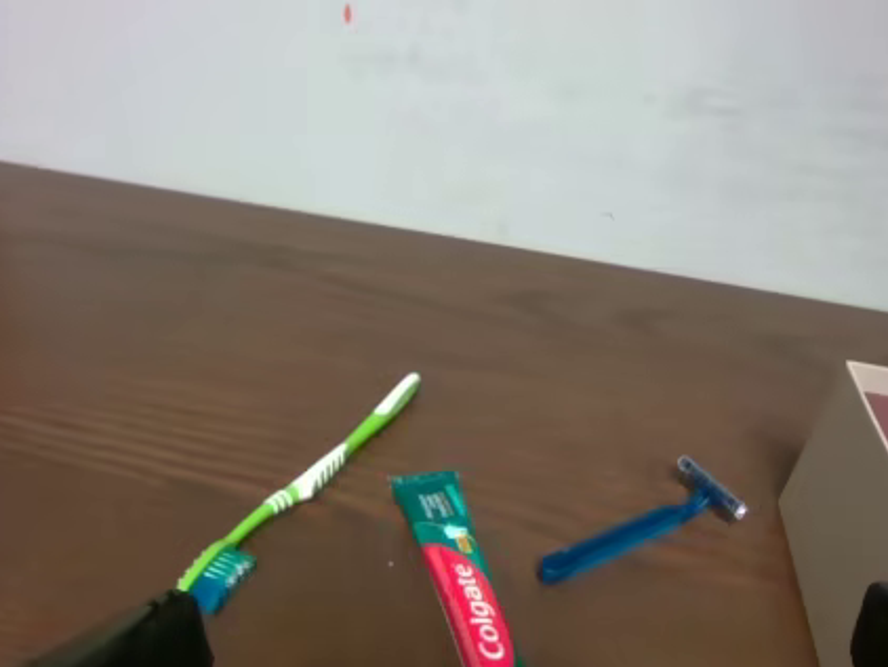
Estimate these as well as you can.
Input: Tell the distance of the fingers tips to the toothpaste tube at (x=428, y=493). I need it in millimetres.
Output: Around 233 millimetres.
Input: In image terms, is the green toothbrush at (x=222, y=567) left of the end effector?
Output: Yep.
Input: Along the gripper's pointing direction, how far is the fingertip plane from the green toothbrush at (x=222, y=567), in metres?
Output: Around 0.14 metres.
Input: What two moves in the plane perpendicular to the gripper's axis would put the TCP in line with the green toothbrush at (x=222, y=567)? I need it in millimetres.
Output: 119 millimetres left and 118 millimetres down.
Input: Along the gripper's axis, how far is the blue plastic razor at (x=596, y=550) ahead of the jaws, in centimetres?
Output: Around 18 centimetres.
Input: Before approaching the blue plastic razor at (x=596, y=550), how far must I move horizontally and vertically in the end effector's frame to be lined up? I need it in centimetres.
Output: 4 centimetres right and 14 centimetres down.
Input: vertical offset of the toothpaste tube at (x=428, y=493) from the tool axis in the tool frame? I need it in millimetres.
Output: 118 millimetres down.
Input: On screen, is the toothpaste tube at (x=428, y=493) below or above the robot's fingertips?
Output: Above.
